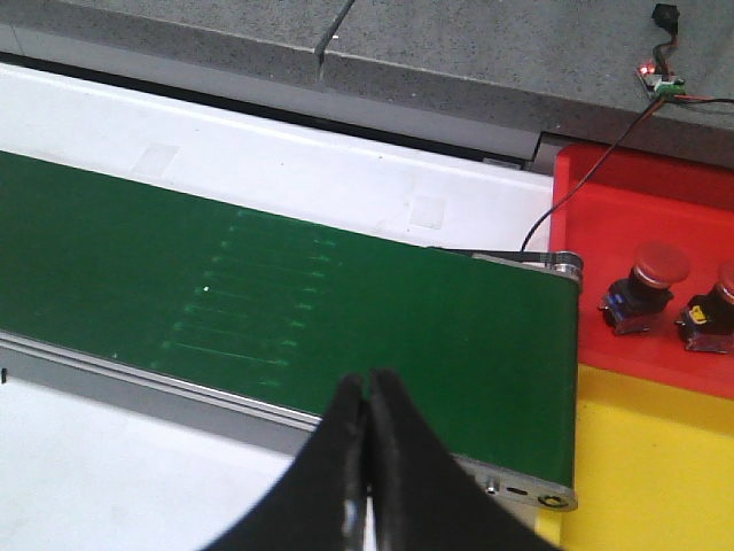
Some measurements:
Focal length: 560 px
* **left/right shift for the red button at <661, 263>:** Right by 210 mm.
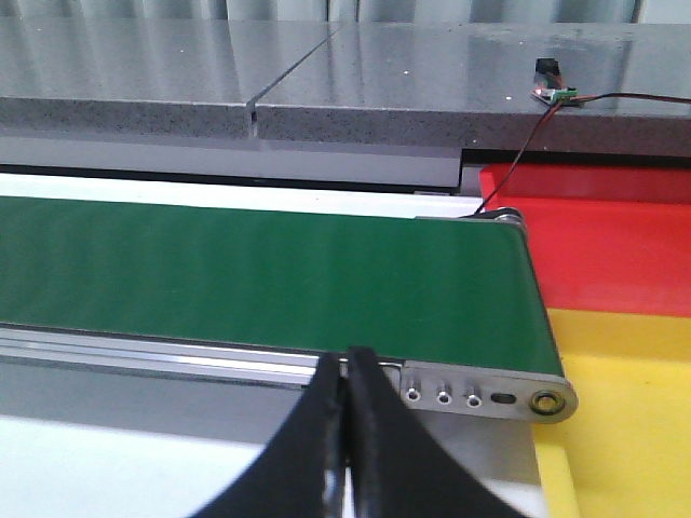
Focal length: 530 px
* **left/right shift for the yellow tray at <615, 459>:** Right by 141 mm.
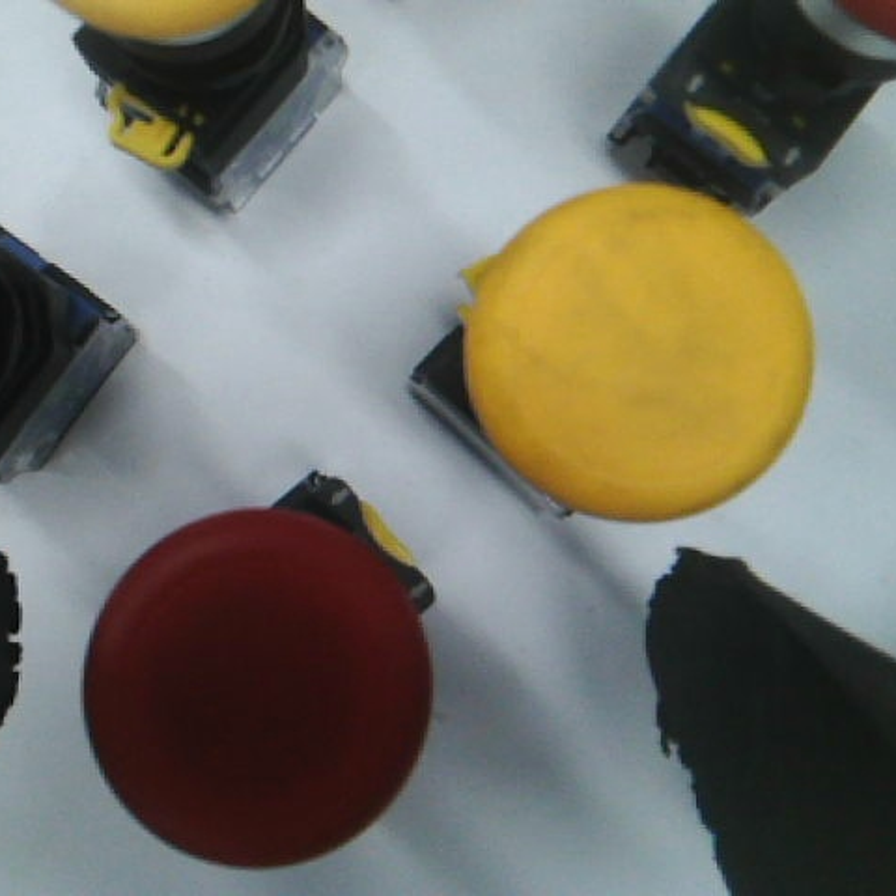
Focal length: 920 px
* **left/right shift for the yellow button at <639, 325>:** Right by 33 mm.
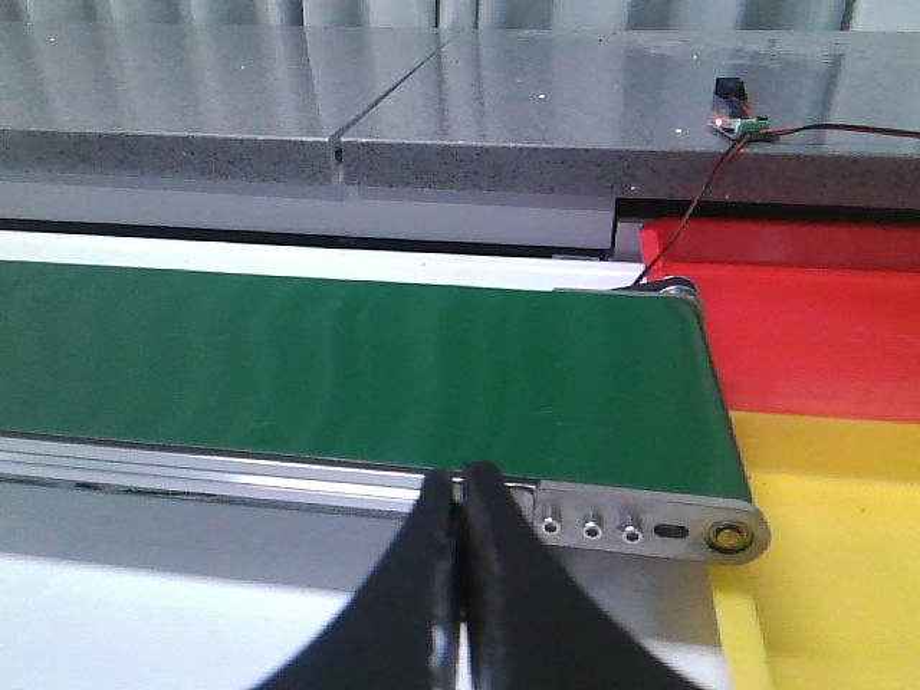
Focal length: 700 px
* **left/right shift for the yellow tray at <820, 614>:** Right by 141 mm.
